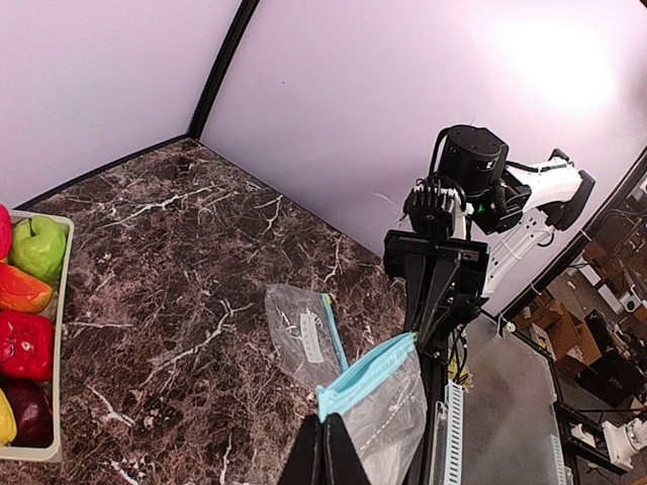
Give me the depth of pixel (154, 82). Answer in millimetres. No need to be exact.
Estimated at 612 mm.
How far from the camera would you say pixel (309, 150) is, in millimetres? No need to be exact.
I'd estimate 839 mm.
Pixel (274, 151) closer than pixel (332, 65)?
No.
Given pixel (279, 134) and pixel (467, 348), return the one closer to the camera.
Pixel (467, 348) is nearer.
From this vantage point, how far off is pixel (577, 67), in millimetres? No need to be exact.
549 mm, roughly.
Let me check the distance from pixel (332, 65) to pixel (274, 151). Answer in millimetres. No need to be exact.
Estimated: 265 mm.
